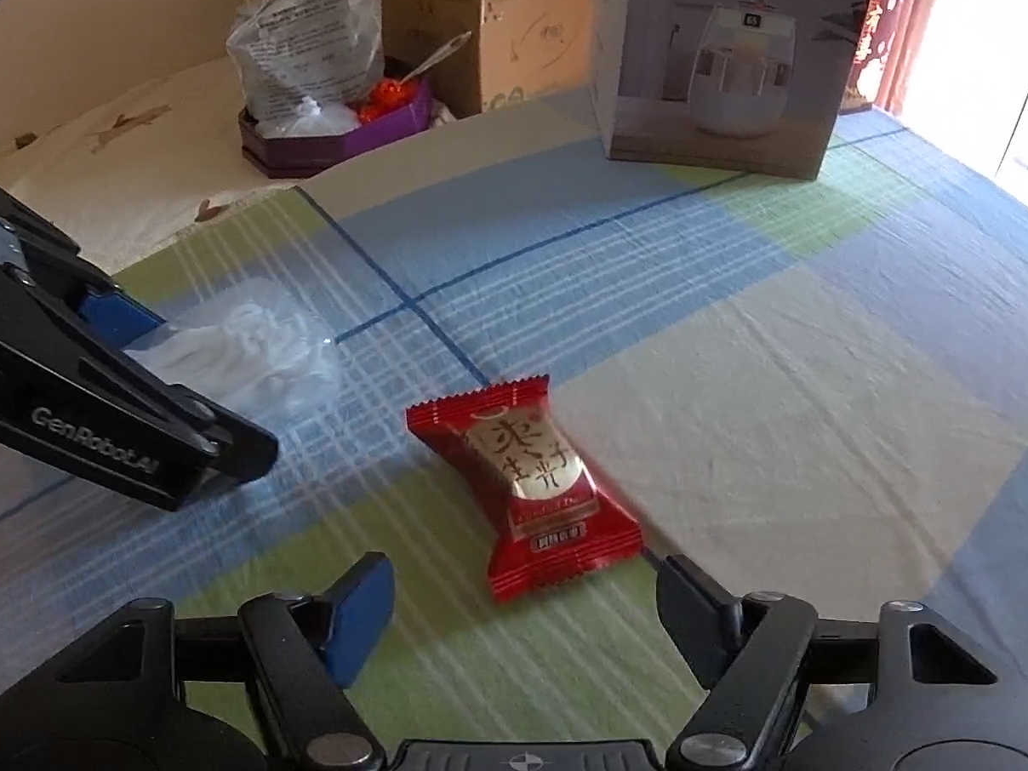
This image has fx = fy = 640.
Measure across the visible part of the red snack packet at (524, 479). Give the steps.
True size ≈ 6.5 cm
Opposite edges: (479, 390), (574, 576)
Size in the image = √((574 - 479)² + (576 - 390)²) = 209 px
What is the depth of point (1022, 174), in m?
1.07
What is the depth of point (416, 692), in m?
0.16
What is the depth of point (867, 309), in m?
0.28
